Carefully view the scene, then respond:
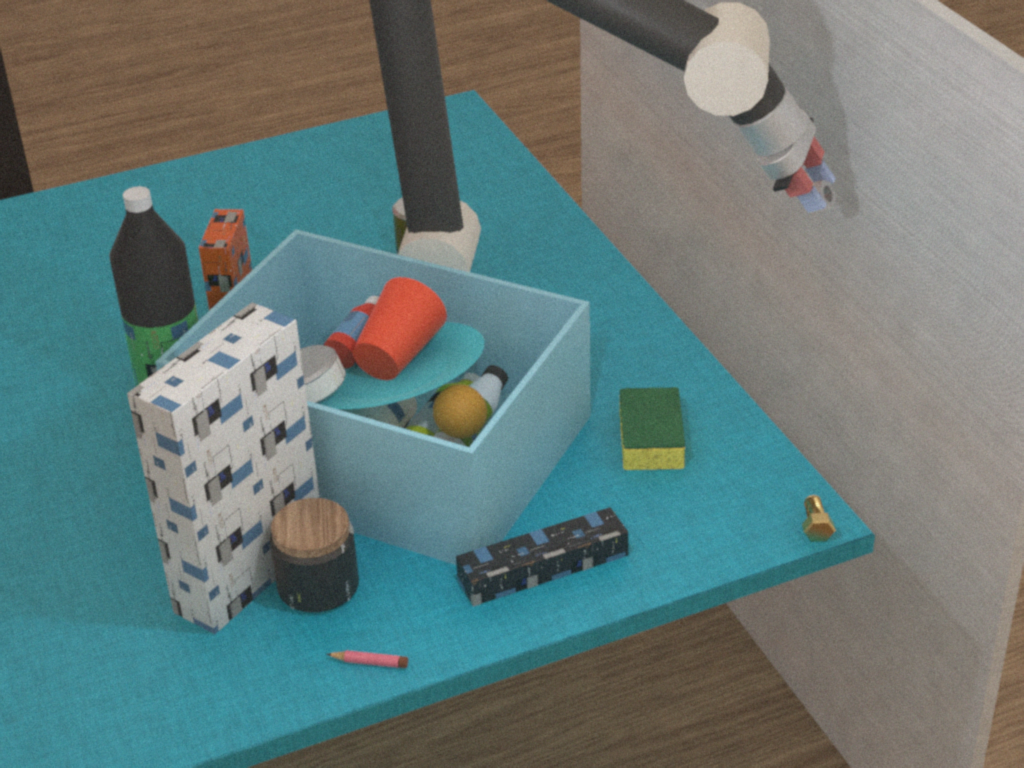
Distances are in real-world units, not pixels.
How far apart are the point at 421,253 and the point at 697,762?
0.97m

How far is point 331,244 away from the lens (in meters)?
2.15

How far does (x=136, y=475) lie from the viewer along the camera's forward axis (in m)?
2.07

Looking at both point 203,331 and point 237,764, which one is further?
point 203,331

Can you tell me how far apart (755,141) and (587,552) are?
51.7 centimetres

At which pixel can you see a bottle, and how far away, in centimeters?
(150, 283), 200.1 centimeters

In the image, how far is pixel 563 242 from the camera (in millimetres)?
2439

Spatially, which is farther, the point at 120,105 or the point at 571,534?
the point at 120,105

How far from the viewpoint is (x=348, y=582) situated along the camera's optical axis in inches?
73.52

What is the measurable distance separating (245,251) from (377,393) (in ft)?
1.23

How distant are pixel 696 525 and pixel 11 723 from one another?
0.77m

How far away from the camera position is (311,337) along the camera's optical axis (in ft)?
7.41

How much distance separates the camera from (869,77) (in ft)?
6.78

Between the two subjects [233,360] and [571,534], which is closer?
[233,360]

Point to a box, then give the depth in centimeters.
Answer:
(542, 556), 187.9 centimeters

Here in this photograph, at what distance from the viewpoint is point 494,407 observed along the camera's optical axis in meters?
2.04

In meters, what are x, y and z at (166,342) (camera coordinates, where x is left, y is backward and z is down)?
(0.407, -2.053, -0.049)

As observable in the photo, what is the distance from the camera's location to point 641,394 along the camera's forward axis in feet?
6.88

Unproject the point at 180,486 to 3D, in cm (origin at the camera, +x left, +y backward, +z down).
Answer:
(33.0, -173.3, 10.2)
